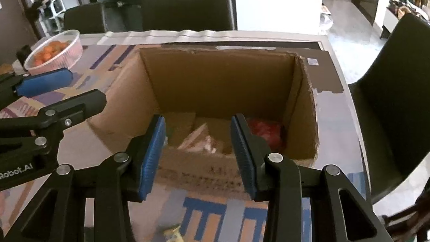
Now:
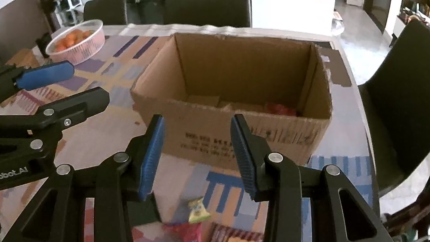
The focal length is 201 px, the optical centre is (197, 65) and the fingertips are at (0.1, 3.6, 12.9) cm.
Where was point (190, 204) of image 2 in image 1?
[165, 234]
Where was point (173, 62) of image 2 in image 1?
[140, 78]
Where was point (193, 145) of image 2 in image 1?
[168, 169]
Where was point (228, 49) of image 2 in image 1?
[203, 62]
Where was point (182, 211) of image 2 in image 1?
[158, 239]
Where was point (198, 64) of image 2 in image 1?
[169, 77]
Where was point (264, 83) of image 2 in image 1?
[244, 98]
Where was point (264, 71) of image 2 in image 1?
[243, 85]
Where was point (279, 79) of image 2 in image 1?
[260, 93]
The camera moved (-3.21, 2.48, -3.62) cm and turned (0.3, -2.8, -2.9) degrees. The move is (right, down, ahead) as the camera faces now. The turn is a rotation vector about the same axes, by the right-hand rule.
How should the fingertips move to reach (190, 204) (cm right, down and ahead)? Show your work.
In image 1: (165, 234)
Lens distortion: too large to triangulate
Estimated depth ~ 22.3 cm
Right of the camera ~ -1.0 cm
Down from the camera ~ 18.7 cm
From the fingertips = (right, down, depth) - fingertips = (-1.0, 18.7, 22.3) - (0.1, 3.6, 12.9) = (-1.1, 15.1, 9.4) cm
If I closed now, would that point be between the fingertips? no
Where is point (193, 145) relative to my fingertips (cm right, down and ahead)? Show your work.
In image 1: (168, 169)
Lens distortion: too large to triangulate
Estimated depth ~ 25.5 cm
Right of the camera ~ -0.6 cm
Down from the camera ~ 10.8 cm
From the fingertips = (right, down, depth) - fingertips = (-0.6, 10.8, 25.5) - (0.1, 3.6, 12.9) = (-0.7, 7.2, 12.6) cm
If I closed now, would that point be between the fingertips? no
